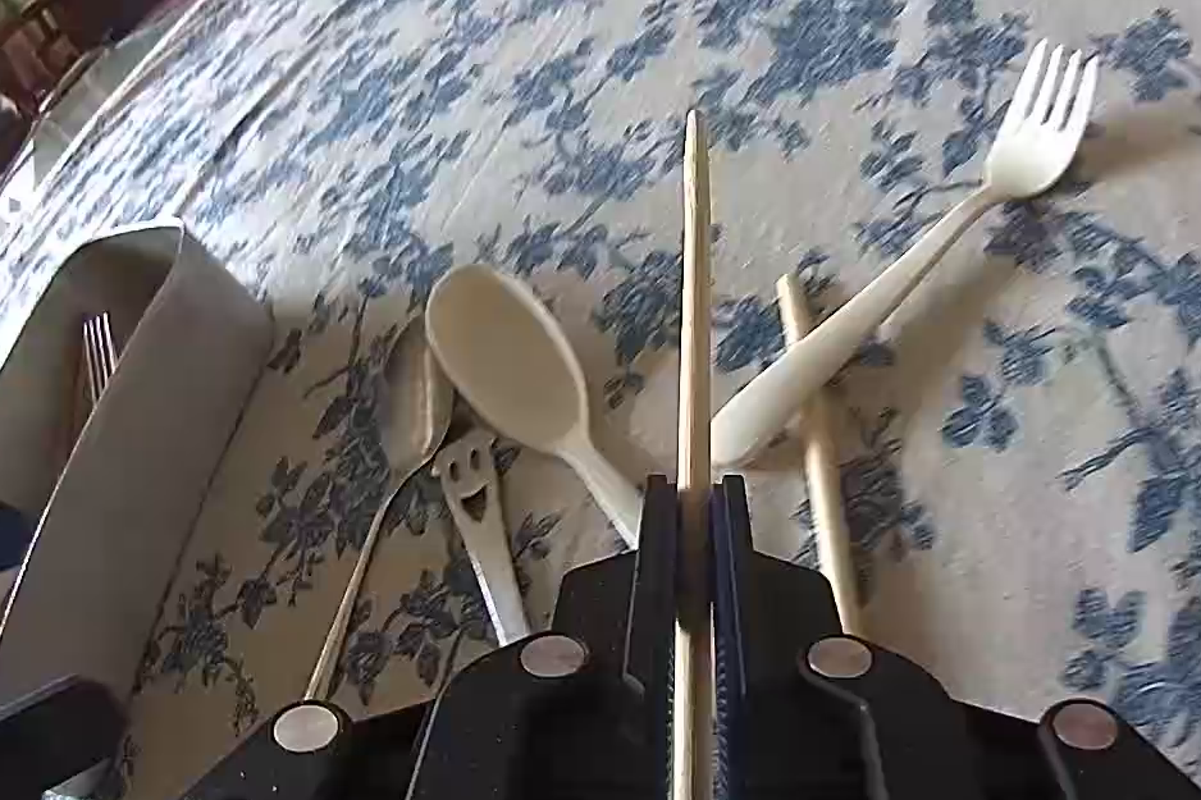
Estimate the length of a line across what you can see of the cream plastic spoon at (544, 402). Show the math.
Real span ≈ 2.9 cm
Endpoints: (501, 437), (585, 370)
Span in pixels = √((585 − 501)² + (437 − 370)²) = 107 px
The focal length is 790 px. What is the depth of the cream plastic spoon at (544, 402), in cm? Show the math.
Depth = focal length × real span / span in pixels = 790 × 2.9 / 107 = 21.4 cm
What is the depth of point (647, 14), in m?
0.324
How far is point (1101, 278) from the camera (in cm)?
18.0
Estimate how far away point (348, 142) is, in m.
0.345
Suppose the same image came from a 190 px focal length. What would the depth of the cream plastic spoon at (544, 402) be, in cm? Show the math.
Depth = focal length × real span / span in pixels = 190 × 2.9 / 107 = 5.1 cm
